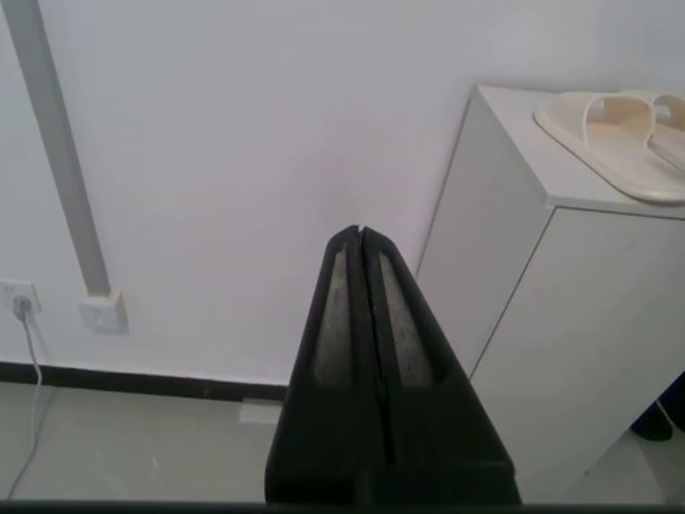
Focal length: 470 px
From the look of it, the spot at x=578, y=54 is 26.9 inches from the camera.
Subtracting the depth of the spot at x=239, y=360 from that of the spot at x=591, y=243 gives -21.6 inches.
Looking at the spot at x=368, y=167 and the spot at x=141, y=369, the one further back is the spot at x=141, y=369.
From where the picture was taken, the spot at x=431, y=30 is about 25.5 inches away.
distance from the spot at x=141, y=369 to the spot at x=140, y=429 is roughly 5.2 inches
